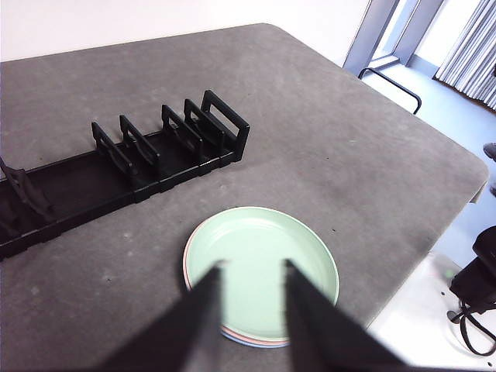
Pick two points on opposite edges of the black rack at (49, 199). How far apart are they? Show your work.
Actual size ~ 12.8 cm
Edge pixels: (95, 122), (129, 203)
Apparent size = sqrt((129 - 95)**2 + (203 - 122)**2) = 88 px
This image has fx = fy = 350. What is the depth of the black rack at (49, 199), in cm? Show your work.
Distance from the camera = focal length * actual size / apparent size = 350 * 12.8 / 88 = 50.9 cm
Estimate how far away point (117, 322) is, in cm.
40.5
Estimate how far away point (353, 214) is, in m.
0.626
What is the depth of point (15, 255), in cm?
43.0
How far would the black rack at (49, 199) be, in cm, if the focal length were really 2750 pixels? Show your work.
Distance from the camera = focal length * actual size / apparent size = 2750 * 12.8 / 88 = 400.0 cm
